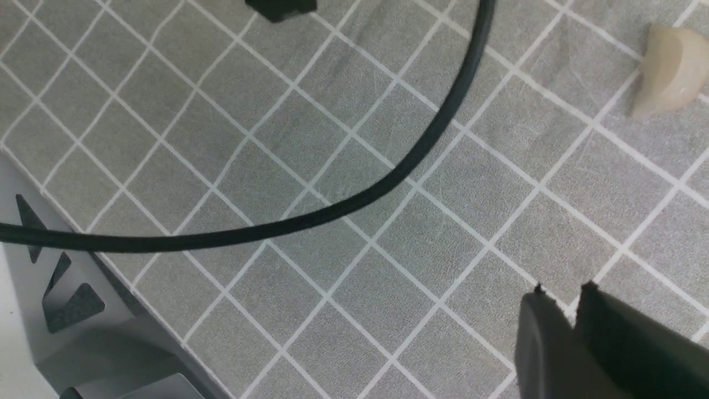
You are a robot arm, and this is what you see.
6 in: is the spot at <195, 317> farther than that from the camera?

Yes.

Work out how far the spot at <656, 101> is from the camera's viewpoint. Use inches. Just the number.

9.4

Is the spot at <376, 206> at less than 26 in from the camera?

Yes.

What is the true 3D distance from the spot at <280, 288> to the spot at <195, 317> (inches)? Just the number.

2.2

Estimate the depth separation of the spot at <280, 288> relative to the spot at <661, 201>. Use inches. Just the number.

1.7

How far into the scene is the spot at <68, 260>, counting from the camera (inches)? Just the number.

18.4

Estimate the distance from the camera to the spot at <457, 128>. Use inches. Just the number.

10.6

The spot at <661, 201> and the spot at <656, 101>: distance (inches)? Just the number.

1.9

